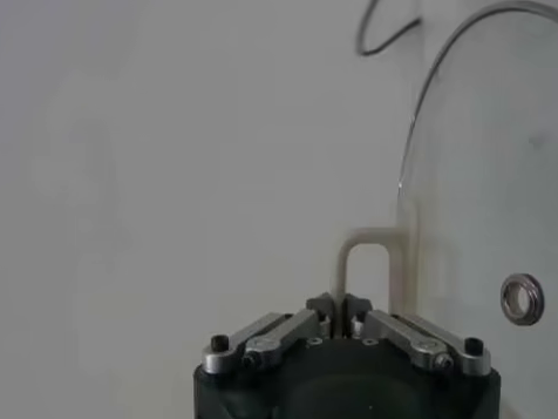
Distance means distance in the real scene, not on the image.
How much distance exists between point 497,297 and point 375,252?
199 mm

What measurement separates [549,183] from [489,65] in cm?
14.1

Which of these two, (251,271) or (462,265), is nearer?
(462,265)

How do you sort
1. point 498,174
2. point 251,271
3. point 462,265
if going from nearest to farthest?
1. point 498,174
2. point 462,265
3. point 251,271

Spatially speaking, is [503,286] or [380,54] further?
[380,54]

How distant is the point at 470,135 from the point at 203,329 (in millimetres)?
433

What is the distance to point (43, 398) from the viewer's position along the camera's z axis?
58.4 centimetres

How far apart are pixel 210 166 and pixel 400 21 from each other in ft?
1.115

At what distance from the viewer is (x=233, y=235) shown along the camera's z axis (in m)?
0.557

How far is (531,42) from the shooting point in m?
0.278

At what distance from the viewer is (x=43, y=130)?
1.902 ft

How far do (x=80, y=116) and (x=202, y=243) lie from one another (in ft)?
0.822

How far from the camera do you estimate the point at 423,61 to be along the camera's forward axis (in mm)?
527

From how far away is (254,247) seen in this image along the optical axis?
554 mm

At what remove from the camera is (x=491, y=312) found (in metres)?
0.372

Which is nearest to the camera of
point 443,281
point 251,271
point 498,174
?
point 498,174

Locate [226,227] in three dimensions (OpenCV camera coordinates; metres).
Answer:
(-0.072, 0.025, 0.558)

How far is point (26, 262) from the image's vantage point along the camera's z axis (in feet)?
1.925

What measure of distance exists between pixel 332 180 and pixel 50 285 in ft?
1.419

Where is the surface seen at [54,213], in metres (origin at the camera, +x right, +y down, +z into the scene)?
(-0.320, 0.005, 0.581)

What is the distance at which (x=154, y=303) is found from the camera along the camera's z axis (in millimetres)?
568

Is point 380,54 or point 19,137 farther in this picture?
point 19,137

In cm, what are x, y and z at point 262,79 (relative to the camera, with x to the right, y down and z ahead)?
(-2.3, -18.6, 55.7)
